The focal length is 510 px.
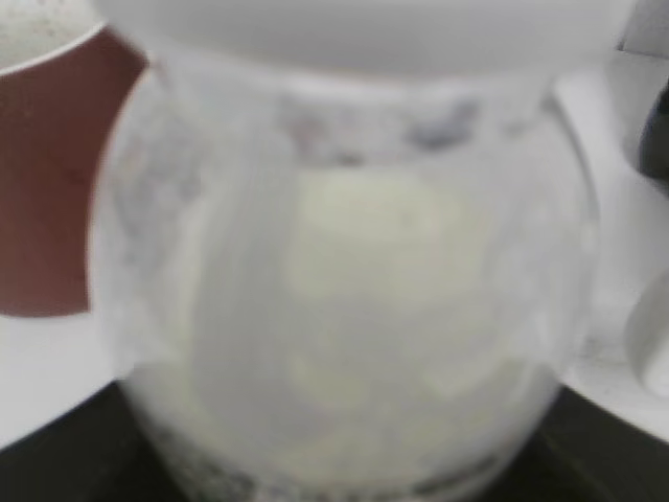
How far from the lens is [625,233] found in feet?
0.632

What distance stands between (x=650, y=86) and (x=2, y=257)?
0.297 m

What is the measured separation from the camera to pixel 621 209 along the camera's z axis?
0.202 m

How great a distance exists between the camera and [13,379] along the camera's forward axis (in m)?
0.149

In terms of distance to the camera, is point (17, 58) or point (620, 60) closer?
point (17, 58)

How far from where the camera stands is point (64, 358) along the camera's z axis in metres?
0.153

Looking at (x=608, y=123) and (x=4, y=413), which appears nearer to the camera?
(x=4, y=413)

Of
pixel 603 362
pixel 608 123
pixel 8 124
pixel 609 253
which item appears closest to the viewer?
pixel 8 124

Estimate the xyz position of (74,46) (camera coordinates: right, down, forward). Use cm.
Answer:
(-6.3, -4.4, 12.4)

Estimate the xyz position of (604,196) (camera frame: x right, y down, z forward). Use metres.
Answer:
(0.107, -0.014, 0.207)

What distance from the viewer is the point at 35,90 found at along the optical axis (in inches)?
4.73

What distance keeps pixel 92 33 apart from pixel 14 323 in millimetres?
94

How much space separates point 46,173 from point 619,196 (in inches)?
7.92

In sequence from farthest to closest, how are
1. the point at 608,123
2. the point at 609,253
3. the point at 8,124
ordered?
the point at 608,123 > the point at 609,253 > the point at 8,124

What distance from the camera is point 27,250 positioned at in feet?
0.459

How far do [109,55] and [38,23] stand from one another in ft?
0.190

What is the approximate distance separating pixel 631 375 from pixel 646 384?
3.8 cm

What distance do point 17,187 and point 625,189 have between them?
0.699 ft

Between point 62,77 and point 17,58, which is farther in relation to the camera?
point 17,58

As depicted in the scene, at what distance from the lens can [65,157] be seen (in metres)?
0.131

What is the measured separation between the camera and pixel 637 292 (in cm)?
17.3

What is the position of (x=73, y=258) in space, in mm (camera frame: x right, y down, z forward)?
(-75, 8, 147)

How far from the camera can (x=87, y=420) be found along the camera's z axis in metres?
0.074
